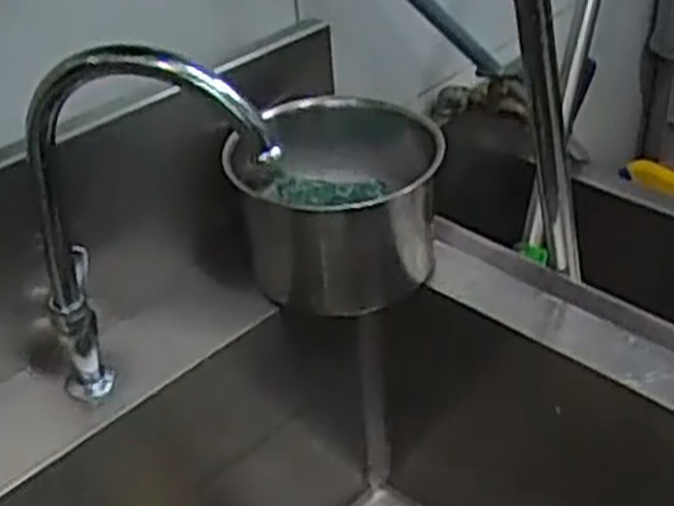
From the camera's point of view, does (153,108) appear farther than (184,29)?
No

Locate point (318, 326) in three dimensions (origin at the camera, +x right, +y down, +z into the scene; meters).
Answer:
(-0.015, 0.060, 0.789)

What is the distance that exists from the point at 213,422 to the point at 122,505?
9.7 centimetres

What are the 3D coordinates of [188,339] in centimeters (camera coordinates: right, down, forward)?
(-12.6, 7.3, 83.1)

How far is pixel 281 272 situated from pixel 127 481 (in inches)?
8.30

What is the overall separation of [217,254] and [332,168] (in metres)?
0.129

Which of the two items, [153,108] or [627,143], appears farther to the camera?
[627,143]

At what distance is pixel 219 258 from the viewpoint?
0.874 m

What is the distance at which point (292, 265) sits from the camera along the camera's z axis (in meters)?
0.768

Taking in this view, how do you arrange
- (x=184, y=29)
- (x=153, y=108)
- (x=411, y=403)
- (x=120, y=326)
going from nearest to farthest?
1. (x=153, y=108)
2. (x=120, y=326)
3. (x=411, y=403)
4. (x=184, y=29)

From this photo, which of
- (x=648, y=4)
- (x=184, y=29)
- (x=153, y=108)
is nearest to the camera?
(x=153, y=108)

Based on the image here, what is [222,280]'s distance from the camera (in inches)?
33.37

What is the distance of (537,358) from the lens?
760 mm

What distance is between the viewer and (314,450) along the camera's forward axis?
900 mm

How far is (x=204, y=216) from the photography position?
0.844 metres

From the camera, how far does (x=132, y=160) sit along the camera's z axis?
0.765 m

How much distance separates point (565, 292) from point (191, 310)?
318 mm

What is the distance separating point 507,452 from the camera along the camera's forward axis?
34.91 inches

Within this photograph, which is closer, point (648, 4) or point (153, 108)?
point (153, 108)

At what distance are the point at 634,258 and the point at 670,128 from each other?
0.514 m

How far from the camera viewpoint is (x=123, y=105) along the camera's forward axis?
28.45 inches

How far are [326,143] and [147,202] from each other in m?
0.165

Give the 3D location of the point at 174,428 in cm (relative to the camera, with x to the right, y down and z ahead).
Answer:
(-13.3, 14.3, 79.8)
